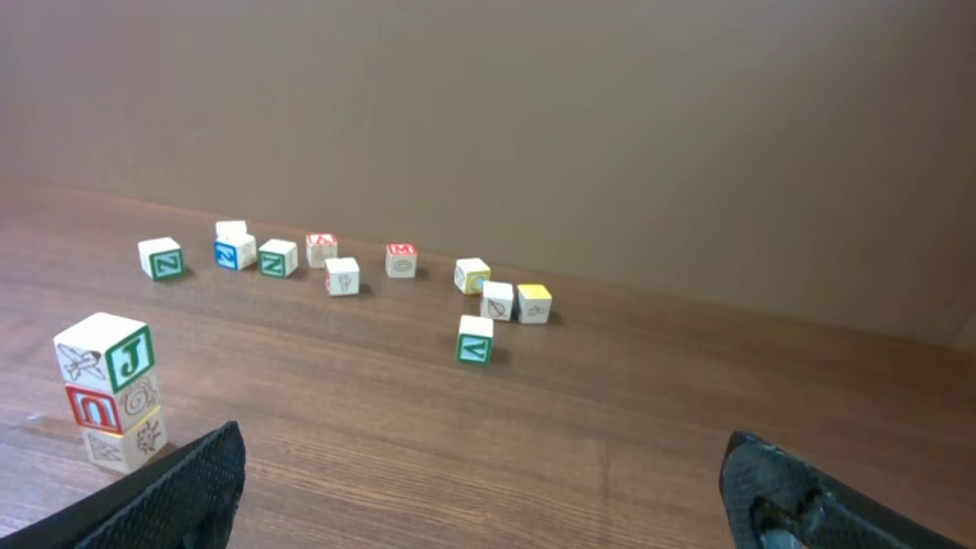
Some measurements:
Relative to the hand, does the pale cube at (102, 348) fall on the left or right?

left

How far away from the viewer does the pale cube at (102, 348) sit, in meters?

0.255

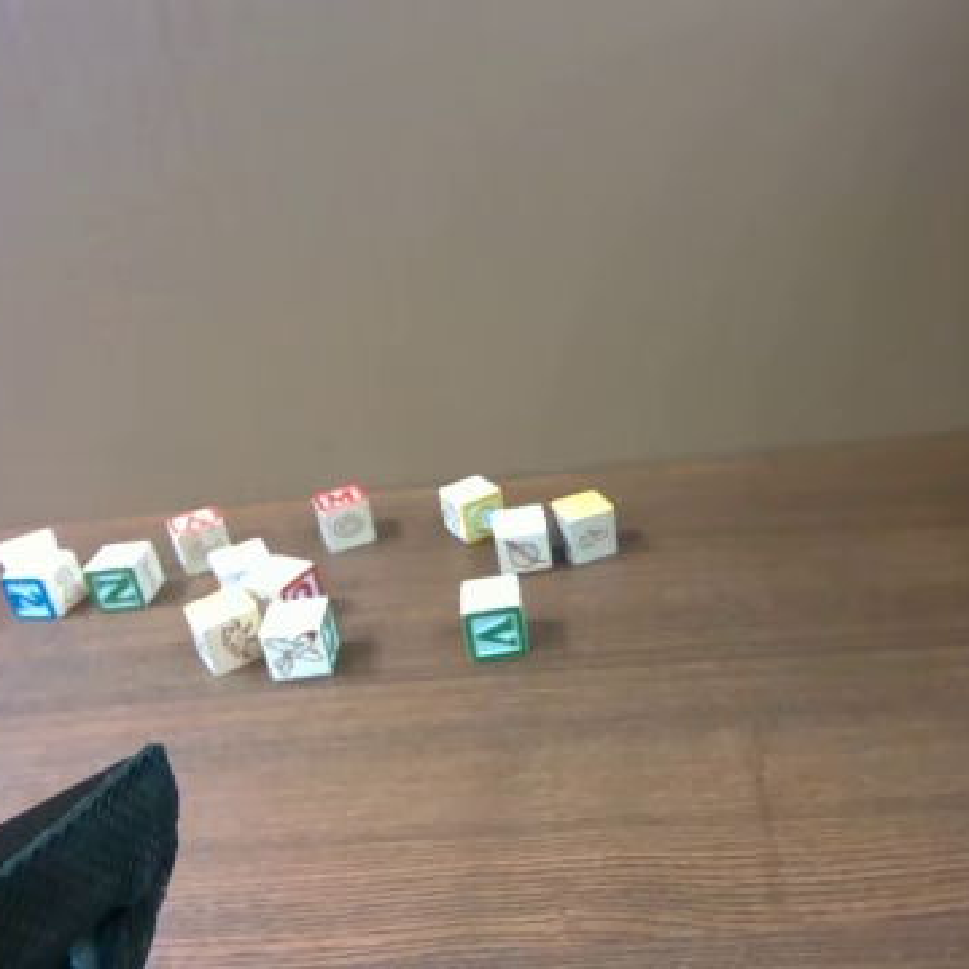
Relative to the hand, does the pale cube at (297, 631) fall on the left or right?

left

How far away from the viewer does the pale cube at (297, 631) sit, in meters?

0.433

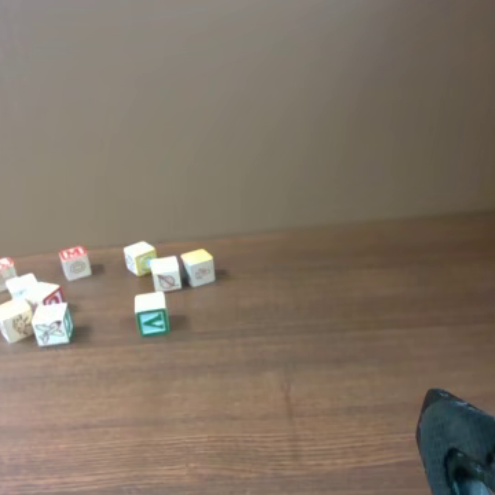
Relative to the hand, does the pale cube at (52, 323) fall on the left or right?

left

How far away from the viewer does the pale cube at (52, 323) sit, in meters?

0.432

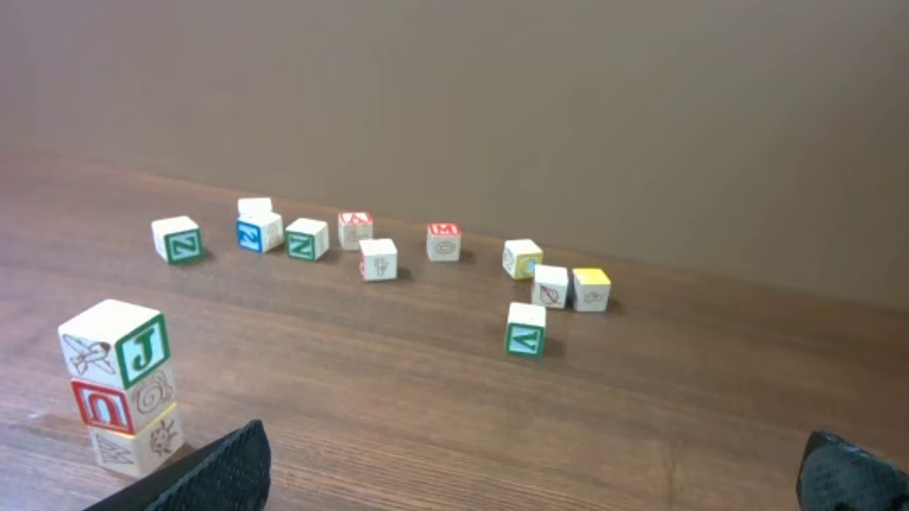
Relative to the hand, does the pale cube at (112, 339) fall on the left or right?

left

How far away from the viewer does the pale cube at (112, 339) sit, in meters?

0.255

